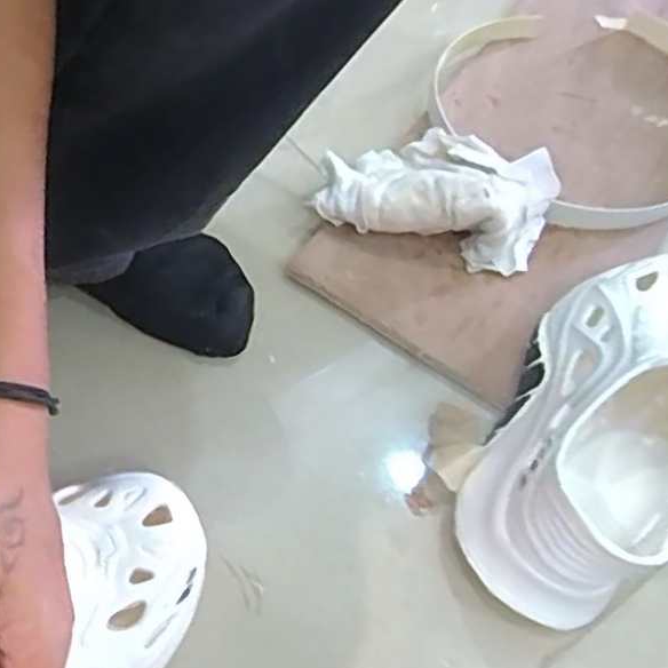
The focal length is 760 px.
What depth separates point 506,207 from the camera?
0.564 m

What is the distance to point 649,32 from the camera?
0.753 meters

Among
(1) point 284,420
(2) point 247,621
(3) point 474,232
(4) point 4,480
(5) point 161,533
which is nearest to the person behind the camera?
(4) point 4,480

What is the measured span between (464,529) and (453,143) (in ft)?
0.950

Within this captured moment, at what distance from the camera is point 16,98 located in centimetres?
26.4

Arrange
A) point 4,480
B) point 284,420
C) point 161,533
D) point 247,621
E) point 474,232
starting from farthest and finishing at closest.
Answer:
point 474,232 > point 284,420 > point 247,621 > point 161,533 > point 4,480

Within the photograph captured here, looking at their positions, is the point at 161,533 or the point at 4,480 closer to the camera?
the point at 4,480

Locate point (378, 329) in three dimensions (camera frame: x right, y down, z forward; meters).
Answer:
(0.025, -0.004, 0.551)

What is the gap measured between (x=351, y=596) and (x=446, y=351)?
0.180m

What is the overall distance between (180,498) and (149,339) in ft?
0.435

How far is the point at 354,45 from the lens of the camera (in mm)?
322

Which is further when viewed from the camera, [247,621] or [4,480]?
[247,621]

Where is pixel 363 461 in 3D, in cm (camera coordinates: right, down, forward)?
(1.3, 8.0, 50.3)

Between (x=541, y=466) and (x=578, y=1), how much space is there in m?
0.528

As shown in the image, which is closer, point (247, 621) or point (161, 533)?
point (161, 533)

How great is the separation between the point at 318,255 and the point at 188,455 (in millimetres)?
181

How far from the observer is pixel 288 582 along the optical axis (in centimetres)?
45.2

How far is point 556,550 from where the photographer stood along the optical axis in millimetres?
421

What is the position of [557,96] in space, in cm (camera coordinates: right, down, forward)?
(18.5, -20.8, 70.6)

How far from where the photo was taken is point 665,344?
0.471 metres

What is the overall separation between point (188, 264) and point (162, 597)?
230mm

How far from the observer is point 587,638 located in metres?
0.469

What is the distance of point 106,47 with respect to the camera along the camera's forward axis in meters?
0.326
